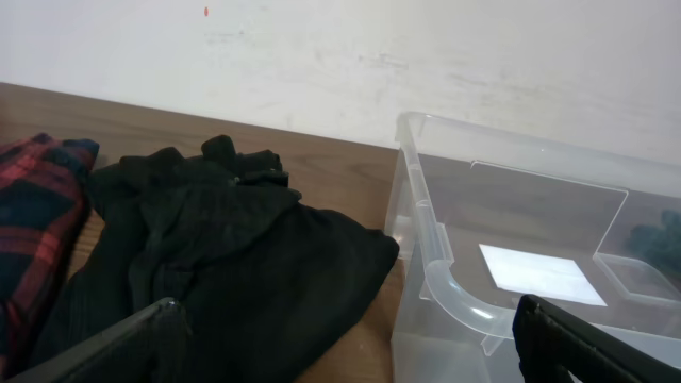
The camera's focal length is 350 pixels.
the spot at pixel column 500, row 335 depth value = 15.0 cm
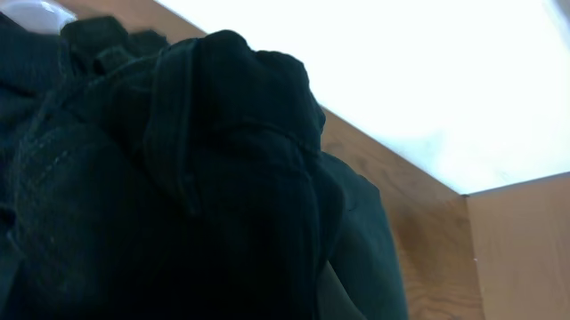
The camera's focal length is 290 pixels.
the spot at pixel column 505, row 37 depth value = 40.9 cm
